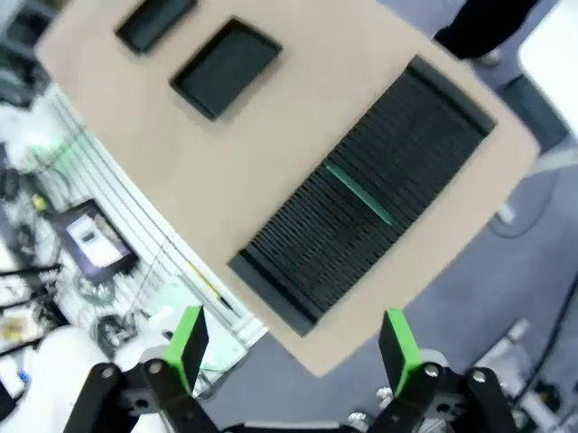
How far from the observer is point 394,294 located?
52.4cm

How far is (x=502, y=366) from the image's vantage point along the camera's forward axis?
47.70 inches

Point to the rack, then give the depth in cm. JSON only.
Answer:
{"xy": [398, 161], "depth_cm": 49.7}

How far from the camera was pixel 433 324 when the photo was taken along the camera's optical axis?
4.556 ft

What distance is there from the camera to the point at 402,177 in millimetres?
497

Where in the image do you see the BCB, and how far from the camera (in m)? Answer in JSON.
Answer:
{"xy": [358, 194], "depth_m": 0.510}

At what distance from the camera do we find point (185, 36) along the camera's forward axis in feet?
1.894

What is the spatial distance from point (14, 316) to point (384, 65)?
4.152 ft

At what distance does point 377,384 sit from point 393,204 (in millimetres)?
1276

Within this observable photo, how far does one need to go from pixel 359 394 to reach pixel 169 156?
1.436 metres

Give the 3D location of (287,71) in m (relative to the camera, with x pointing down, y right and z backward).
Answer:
(-0.281, -0.002, -0.544)

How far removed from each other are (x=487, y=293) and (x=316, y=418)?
3.526ft

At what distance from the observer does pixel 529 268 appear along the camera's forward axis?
50.77 inches

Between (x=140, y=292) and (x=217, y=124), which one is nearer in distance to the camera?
(x=217, y=124)

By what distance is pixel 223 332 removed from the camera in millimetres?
708

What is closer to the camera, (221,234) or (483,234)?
(221,234)

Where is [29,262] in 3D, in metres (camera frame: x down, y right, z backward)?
(0.120, -0.844, -0.809)

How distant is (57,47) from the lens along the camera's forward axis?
0.648m

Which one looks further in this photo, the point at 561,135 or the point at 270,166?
the point at 561,135
